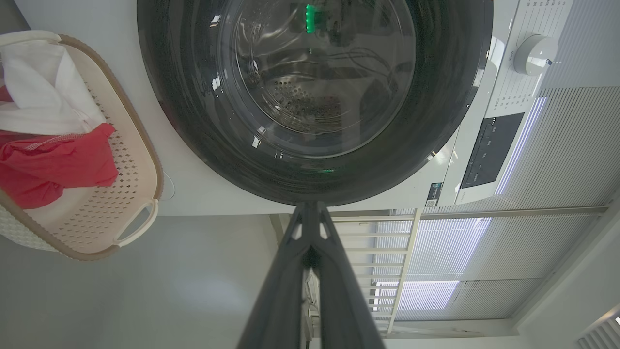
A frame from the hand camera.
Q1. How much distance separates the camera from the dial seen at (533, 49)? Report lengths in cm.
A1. 32.4 cm or so.

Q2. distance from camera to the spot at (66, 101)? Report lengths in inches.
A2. The spot at (66, 101) sits about 11.6 in away.

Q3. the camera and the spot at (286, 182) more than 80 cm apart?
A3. No.

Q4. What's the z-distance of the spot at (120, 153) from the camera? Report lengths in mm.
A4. Maybe 441 mm.

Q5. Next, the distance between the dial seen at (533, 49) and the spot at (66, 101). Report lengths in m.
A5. About 0.664 m apart.

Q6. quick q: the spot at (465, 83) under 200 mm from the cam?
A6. No.

